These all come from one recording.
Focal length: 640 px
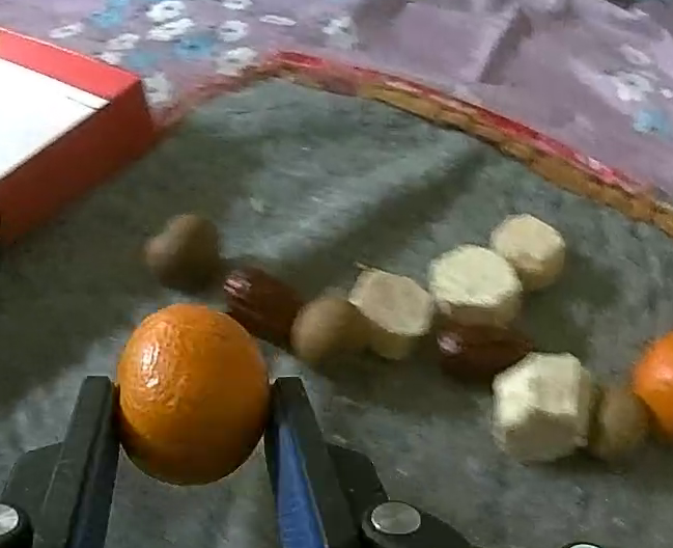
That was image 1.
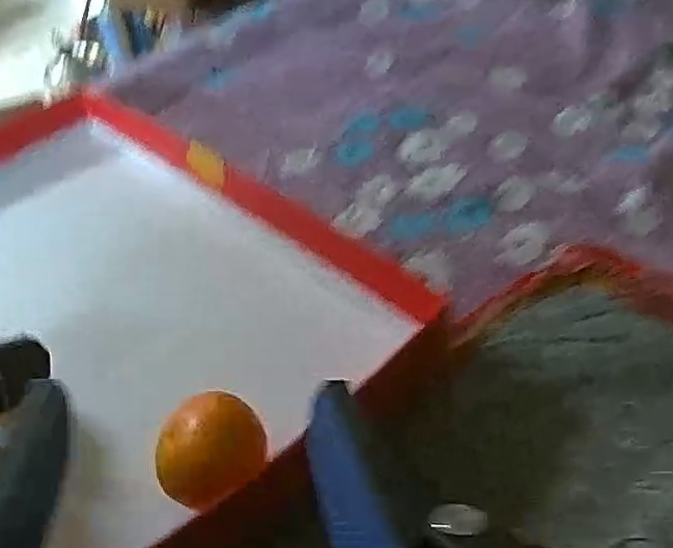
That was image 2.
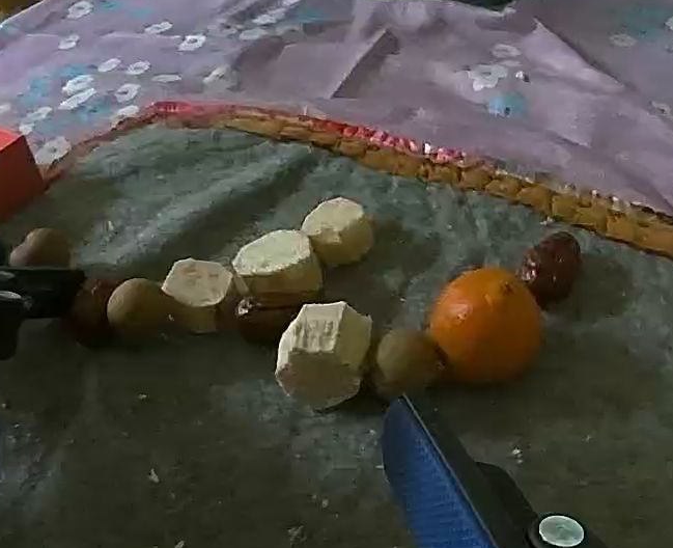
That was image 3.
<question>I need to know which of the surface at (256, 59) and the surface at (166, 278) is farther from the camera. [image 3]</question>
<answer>the surface at (256, 59)</answer>
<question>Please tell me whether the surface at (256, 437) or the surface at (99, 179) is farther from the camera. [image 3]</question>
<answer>the surface at (99, 179)</answer>
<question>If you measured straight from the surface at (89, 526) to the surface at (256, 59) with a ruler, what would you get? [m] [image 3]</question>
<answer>0.299 metres</answer>
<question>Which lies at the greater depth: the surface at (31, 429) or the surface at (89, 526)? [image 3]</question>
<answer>the surface at (31, 429)</answer>
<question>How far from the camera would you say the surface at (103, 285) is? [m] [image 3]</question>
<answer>0.219 metres</answer>
